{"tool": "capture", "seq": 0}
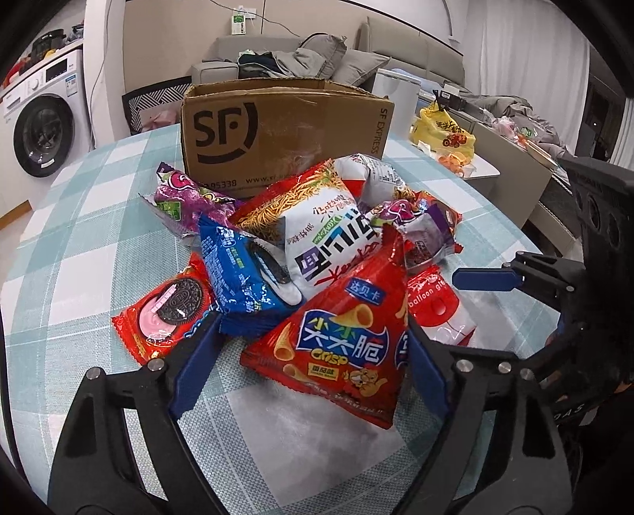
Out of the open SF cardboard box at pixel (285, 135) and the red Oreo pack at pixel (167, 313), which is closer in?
The red Oreo pack
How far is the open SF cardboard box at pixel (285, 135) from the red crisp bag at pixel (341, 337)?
About 8.0in
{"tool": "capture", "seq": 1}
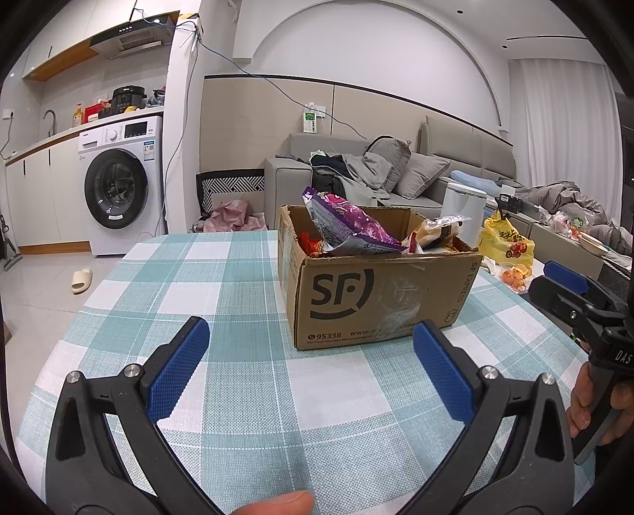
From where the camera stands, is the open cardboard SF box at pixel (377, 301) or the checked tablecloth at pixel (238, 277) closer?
The open cardboard SF box
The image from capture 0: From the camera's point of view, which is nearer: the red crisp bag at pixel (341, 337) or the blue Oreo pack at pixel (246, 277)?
The red crisp bag
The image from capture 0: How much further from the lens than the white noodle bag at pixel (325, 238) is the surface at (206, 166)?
About 2.6in
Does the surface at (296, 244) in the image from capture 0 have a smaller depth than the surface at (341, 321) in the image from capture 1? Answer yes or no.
Yes
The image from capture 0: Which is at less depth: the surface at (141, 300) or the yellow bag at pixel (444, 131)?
The surface at (141, 300)
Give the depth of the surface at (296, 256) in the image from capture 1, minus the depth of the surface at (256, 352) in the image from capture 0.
5.0in
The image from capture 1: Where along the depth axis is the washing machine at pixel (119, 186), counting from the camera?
About 48.8in
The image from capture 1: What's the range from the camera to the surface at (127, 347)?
About 8.7in
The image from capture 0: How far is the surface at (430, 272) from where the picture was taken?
About 6.2in
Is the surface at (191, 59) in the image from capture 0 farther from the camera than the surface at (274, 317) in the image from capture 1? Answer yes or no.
Yes
